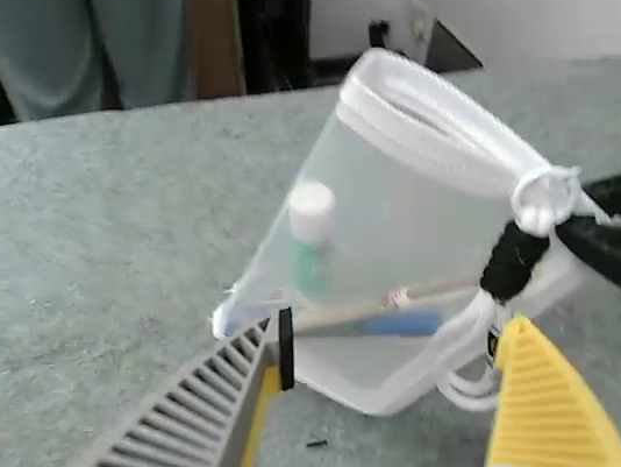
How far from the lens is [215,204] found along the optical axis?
0.47 m

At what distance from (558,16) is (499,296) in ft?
3.46

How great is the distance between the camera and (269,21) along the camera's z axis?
1759 mm

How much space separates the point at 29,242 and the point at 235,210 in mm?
171

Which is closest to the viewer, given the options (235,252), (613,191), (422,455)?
(613,191)

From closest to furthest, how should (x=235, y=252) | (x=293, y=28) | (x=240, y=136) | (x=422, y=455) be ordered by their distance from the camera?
(x=422, y=455)
(x=235, y=252)
(x=240, y=136)
(x=293, y=28)

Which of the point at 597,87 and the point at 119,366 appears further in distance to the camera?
the point at 597,87

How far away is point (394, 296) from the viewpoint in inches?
9.69

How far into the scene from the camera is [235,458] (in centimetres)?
9.5

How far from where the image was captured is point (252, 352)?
117 mm

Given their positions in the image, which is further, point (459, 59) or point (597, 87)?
point (459, 59)

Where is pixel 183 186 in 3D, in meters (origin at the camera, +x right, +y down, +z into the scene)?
(-0.118, -0.043, 0.489)

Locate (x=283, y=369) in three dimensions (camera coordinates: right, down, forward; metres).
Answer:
(-0.006, 0.032, 0.124)

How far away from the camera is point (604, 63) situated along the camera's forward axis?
25.31 inches

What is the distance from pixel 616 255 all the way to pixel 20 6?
883 millimetres

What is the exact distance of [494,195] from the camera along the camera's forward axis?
201 mm

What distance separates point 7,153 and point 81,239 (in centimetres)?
15.7

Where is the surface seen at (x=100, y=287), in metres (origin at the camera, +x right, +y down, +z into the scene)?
(-0.162, 0.041, 0.408)

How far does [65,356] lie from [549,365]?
1.131 ft

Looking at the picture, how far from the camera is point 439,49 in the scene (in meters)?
1.50

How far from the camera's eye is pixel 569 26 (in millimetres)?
1036

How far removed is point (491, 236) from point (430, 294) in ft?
0.13

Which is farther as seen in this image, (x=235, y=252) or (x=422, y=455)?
(x=235, y=252)
